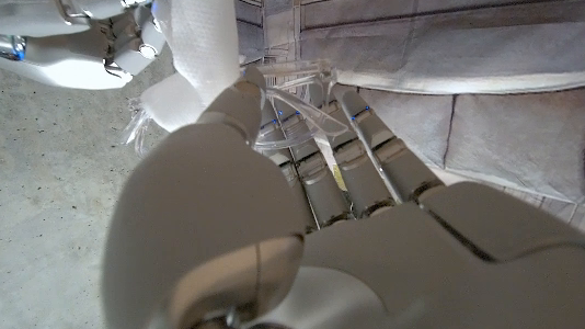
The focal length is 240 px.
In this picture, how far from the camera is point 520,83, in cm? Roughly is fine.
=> Around 35 centimetres.
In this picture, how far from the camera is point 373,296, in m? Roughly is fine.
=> That's 0.05 metres.
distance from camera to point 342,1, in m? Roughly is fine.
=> I'd estimate 0.53 metres.
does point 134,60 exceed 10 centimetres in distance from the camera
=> Yes.
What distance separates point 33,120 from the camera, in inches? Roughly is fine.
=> The camera is 24 inches from point 33,120.
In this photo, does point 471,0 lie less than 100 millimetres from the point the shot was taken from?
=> No.
